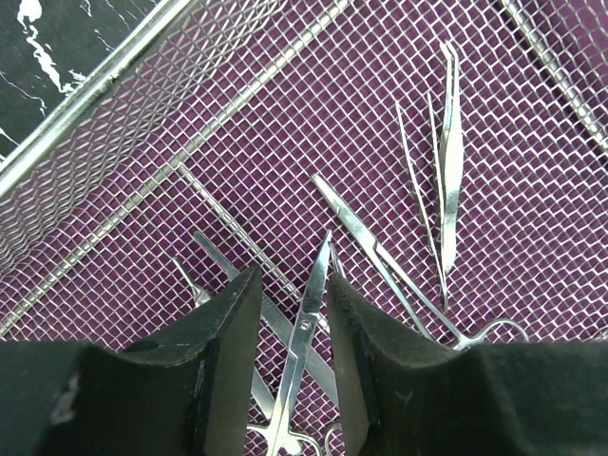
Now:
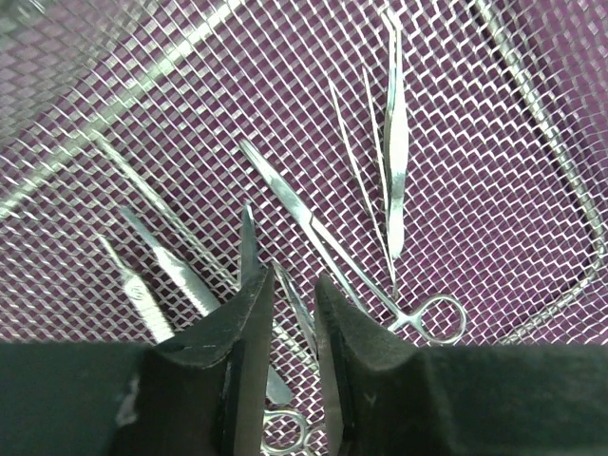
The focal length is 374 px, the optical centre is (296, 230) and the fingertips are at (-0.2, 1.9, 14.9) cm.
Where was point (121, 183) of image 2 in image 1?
[200, 207]
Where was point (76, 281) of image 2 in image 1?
[161, 296]
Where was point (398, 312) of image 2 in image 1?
[459, 334]
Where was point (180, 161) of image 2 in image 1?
[253, 186]
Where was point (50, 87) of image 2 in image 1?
[142, 126]
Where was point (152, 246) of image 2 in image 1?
[222, 264]
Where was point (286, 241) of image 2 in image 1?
[348, 257]
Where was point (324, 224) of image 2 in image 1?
[383, 241]
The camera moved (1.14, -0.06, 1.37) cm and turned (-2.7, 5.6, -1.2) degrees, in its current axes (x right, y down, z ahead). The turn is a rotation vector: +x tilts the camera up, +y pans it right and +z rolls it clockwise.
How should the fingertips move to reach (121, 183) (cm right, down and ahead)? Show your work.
In image 1: (200, 207)
Lens distortion: small
With the camera's turn undone = (200, 207) rotated by (2.7, -5.6, 1.2) degrees = (160, 186)
Shift in x = 160 - 121 = 39 px
Pixels from centre = 160 - 296 = -136 px
Depth = (focal length * move right - pixels from centre * move ahead) / shift = (374 * 1.14 - (-136) * 1.37) / 39 = (426.36 - (-186.32)) / 39 = 612.68 / 39 = 15.7 cm
Right of the camera = (x - centre x) * depth / focal length = (121 - 296) * 15.7 / 374 = -7.3 cm
Down from the camera = (y - centre y) * depth / focal length = (183 - 230) * 15.7 / 374 = -2.0 cm
Offset = (right, down, depth) - fingertips = (-7.3, -2.0, 15.7) - (-0.2, 1.9, 14.9) = (-7.1, -3.9, 0.8) cm
Between the fingers? no
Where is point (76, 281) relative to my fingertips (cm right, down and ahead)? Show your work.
In image 1: (161, 296)
Lens distortion: small
With the camera's turn undone = (161, 296) rotated by (2.7, -5.6, 1.2) degrees = (118, 277)
Shift in x = 118 - 76 = 42 px
Pixels from centre = 118 - 296 = -178 px
Depth = (focal length * move right - pixels from centre * move ahead) / shift = (374 * 1.14 - (-178) * 1.37) / 42 = (426.36 - (-243.86)) / 42 = 670.22 / 42 = 16.0 cm
Right of the camera ~ -9.6 cm
Down from the camera ~ 2.2 cm
Offset = (right, down, depth) - fingertips = (-9.6, 2.2, 16.0) - (-0.2, 1.9, 14.9) = (-9.4, 0.3, 1.1) cm
Between the fingers? no
